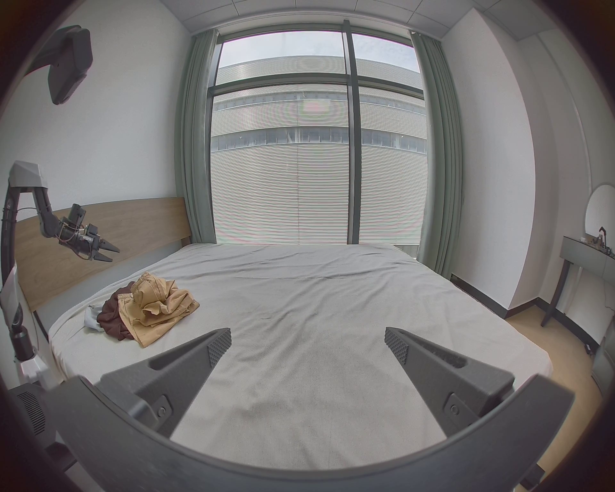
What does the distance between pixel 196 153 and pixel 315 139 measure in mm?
1119

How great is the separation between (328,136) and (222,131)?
1.074 metres

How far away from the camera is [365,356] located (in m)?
0.369

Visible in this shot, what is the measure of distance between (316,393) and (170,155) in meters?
2.003

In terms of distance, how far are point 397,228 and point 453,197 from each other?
2.115ft

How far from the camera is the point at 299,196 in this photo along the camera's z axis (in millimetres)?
1534

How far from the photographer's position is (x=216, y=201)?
1.526 meters

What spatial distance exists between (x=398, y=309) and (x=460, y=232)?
1418 millimetres

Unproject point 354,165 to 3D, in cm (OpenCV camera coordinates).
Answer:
(41.3, -70.4, 134.1)

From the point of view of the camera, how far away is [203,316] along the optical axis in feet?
1.711

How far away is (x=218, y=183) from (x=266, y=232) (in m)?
0.704

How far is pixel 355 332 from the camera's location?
458 millimetres

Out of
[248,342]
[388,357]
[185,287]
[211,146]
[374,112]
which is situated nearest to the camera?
[388,357]

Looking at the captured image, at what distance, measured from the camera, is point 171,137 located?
3.748 feet

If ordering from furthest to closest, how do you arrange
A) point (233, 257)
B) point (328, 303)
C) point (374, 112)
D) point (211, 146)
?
1. point (211, 146)
2. point (374, 112)
3. point (233, 257)
4. point (328, 303)

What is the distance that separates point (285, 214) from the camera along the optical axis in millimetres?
1572

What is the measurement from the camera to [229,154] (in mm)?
1422

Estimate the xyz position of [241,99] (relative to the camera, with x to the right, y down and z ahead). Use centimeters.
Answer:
(-66.5, -149.2, 127.6)

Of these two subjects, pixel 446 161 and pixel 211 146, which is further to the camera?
pixel 211 146

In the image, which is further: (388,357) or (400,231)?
(400,231)

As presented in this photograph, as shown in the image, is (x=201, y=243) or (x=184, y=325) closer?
(x=184, y=325)

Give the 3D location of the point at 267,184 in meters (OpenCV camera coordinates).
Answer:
(-0.377, -0.589, 1.499)

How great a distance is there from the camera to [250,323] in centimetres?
50.5
